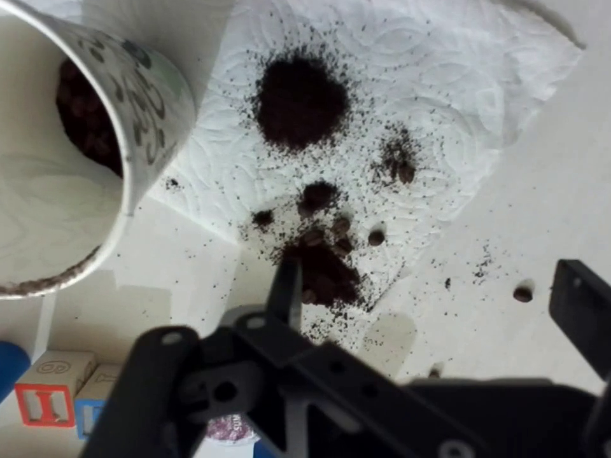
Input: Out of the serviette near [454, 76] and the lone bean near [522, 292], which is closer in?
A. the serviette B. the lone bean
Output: A
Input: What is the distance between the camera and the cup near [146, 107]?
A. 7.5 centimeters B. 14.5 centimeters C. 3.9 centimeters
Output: B
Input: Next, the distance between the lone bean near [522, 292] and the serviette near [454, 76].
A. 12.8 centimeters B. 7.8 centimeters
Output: A
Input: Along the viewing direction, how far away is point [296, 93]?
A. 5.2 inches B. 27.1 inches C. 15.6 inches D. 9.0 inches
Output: D
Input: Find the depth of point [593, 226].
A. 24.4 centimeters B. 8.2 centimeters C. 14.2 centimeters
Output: A
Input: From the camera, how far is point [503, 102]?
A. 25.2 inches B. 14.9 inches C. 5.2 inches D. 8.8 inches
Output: D
